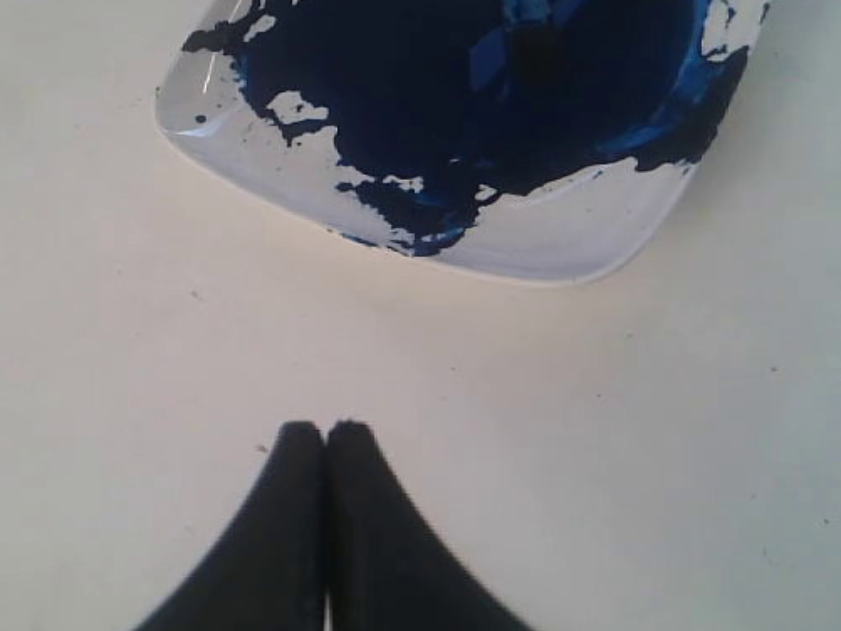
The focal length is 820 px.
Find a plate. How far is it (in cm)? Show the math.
Location: (551, 249)
Edges: (156, 89), (734, 89)
Span in pixels = 734 - 156 = 578 px
True span ~ 24.1 cm
Depth = focal length * true span / span in pixels = 820 * 24.1 / 578 = 34.2 cm
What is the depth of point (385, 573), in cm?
7.8
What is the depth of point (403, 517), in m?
0.089
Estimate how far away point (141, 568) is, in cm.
31.6
